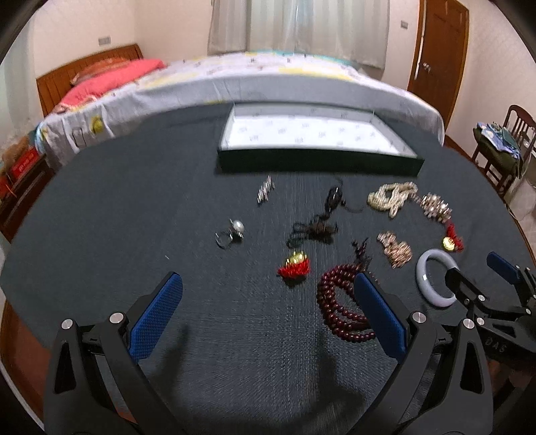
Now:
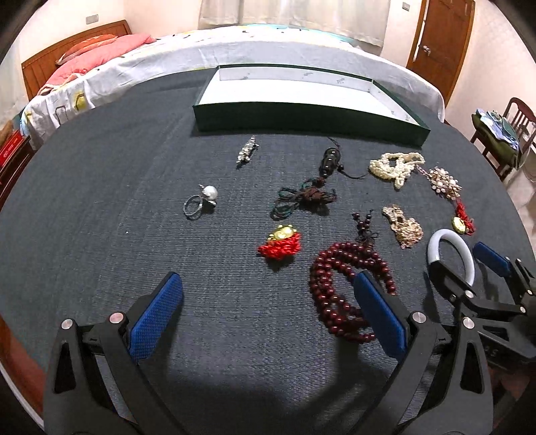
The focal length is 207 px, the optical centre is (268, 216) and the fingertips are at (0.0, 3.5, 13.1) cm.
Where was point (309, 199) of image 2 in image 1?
[316, 232]
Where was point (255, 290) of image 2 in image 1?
[276, 302]
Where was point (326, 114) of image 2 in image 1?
[331, 156]
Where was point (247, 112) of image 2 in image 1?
[264, 156]
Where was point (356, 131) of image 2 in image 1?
[357, 167]
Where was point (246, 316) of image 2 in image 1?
[269, 321]
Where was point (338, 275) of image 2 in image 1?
[339, 290]
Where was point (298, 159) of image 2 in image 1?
[307, 196]
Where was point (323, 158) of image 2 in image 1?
[328, 196]
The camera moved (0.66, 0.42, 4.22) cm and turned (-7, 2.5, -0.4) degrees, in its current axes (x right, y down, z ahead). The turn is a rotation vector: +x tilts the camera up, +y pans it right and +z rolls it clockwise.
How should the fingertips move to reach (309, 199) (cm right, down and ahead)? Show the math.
In image 1: (316, 232)
Lens distortion: small
Without the rotation = (316, 232) rotated by (7, -2.5, 0.4) degrees = (306, 207)
Shift in y = 207 - 199 = 8 px, too small to triangulate
Depth: about 15.4 cm
Right of the camera = (x - centre x) * depth / focal length = (309 - 268) * 15.4 / 207 = 3.1 cm
Down from the camera = (y - centre y) * depth / focal length = (199 - 216) * 15.4 / 207 = -1.3 cm
From the fingertips = (right, down, depth) - fingertips = (3.1, -1.3, 15.4) - (0.0, 3.5, 13.1) = (3.1, -4.8, 2.3) cm
Between the fingers? no
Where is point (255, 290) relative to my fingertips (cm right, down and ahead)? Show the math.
In image 1: (276, 302)
Lens distortion: too large to triangulate
Depth: about 12.0 cm
Right of the camera: about -0.8 cm
Down from the camera: about 4.6 cm
From the fingertips = (right, down, depth) - fingertips = (-0.8, 4.6, 12.0) - (0.0, 3.5, 13.1) = (-0.8, 1.1, -1.1) cm
Between the fingers? yes
